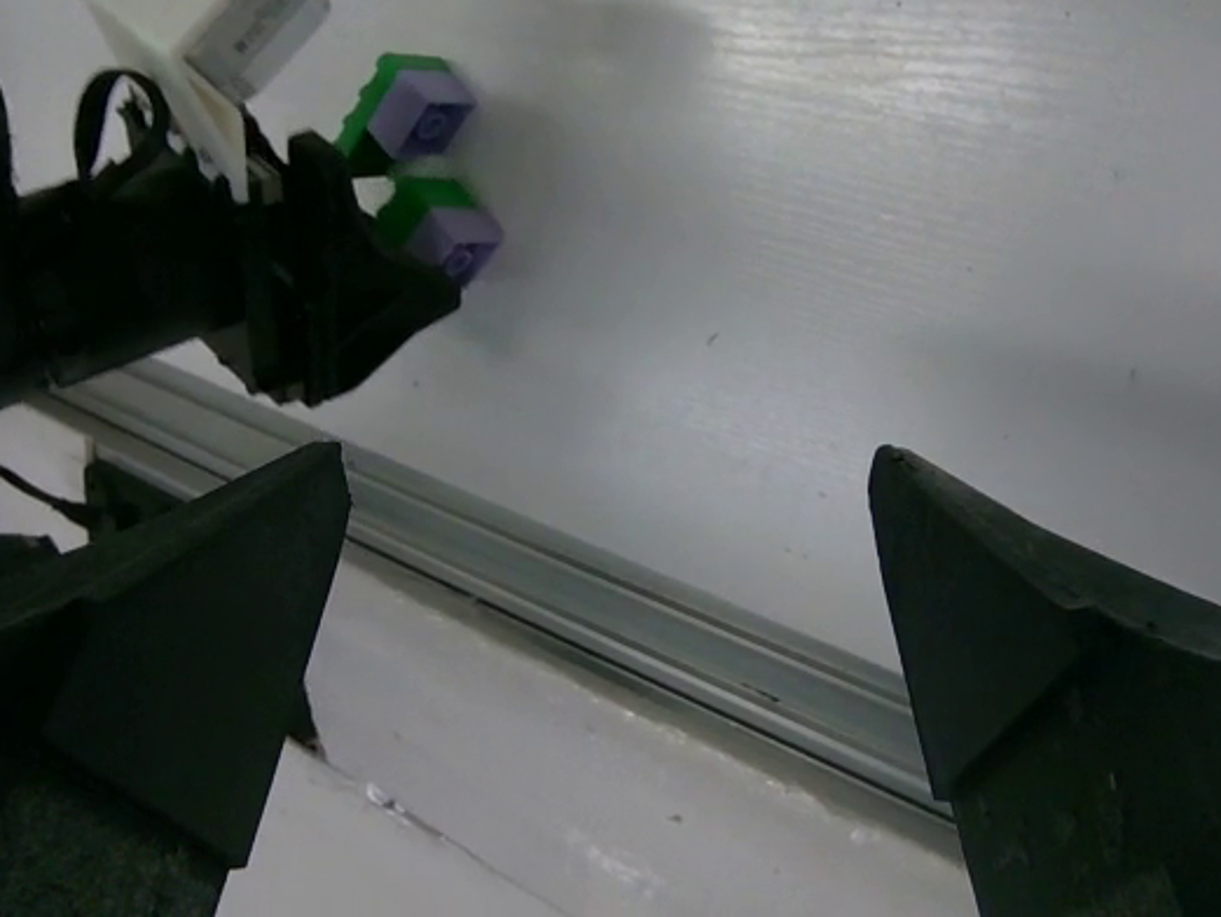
For my lab report, what is the width of the light purple lego at [424, 108]? Answer: 36 mm or so.
Let me know the depth of the light purple lego at [424, 108]. Answer: I'd estimate 381 mm.
